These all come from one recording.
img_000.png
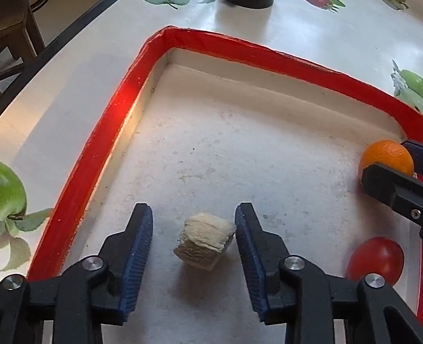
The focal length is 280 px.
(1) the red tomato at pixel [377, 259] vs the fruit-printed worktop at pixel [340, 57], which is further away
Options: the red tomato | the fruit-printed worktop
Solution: the fruit-printed worktop
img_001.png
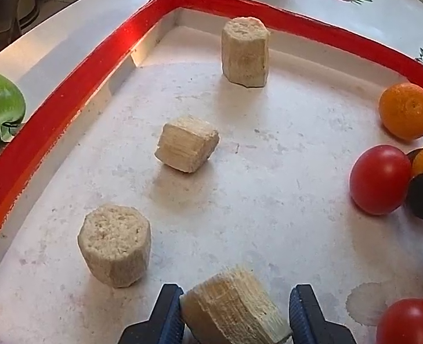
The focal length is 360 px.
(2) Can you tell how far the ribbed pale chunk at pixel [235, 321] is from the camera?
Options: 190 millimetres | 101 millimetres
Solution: 101 millimetres
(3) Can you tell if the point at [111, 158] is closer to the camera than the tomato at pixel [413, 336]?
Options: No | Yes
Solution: No
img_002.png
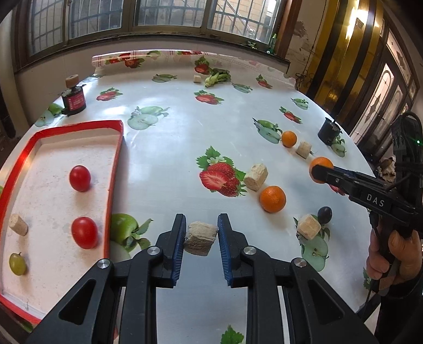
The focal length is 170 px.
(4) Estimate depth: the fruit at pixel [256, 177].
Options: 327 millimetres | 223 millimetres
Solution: 223 millimetres
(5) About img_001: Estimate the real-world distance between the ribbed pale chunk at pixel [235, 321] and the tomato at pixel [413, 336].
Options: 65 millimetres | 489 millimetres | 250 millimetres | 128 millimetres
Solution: 65 millimetres
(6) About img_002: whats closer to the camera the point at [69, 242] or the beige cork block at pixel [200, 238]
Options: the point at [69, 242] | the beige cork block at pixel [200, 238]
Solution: the beige cork block at pixel [200, 238]
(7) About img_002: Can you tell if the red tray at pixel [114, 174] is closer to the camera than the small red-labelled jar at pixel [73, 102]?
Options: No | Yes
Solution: Yes
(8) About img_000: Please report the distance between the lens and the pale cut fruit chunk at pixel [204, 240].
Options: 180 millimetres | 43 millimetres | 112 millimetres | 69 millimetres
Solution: 112 millimetres
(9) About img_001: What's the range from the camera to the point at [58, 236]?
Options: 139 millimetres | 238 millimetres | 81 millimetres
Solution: 139 millimetres
